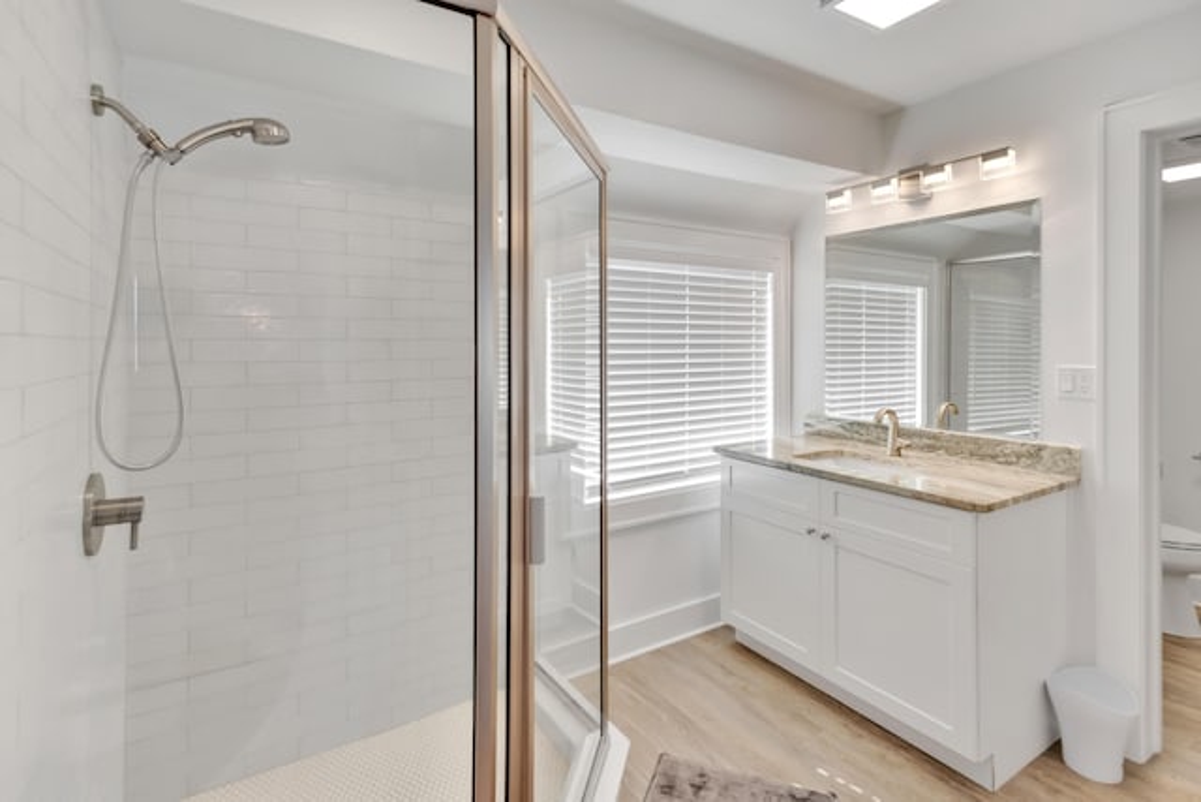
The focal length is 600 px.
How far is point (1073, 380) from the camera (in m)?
2.092
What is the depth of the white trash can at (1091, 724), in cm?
188.0
